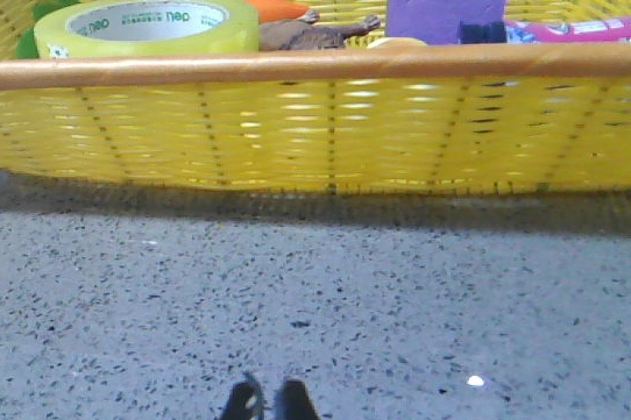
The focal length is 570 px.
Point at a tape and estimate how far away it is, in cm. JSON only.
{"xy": [144, 27], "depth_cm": 32.7}
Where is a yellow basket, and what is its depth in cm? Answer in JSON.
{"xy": [271, 127], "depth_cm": 21.1}
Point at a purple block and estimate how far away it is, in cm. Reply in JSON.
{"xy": [446, 20], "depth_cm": 30.8}
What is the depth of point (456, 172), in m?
0.22
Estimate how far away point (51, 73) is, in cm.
19.7
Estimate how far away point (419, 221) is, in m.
0.24
